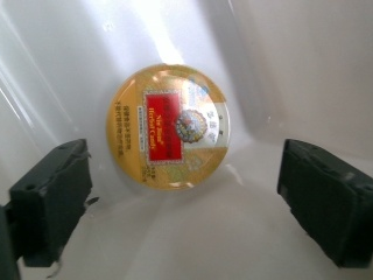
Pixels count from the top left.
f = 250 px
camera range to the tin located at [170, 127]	14.7 cm.
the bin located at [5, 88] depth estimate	14.1 cm.
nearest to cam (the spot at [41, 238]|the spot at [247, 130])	The spot at [41, 238].
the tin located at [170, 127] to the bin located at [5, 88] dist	10.1 cm.
